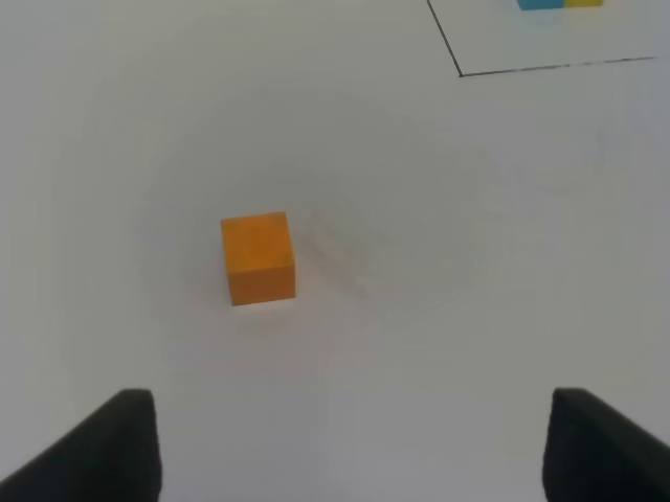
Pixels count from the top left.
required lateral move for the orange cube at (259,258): left
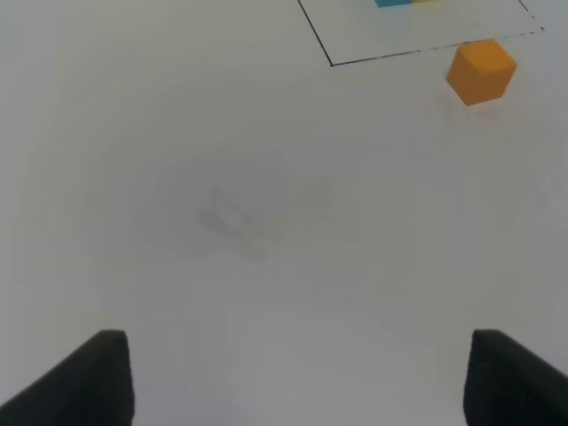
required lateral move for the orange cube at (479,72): right
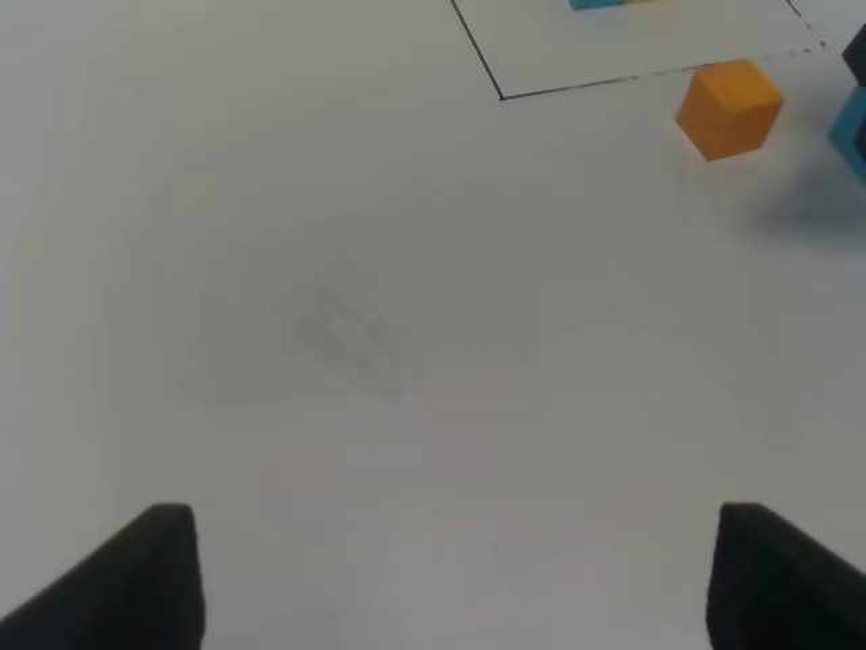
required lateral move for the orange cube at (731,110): right
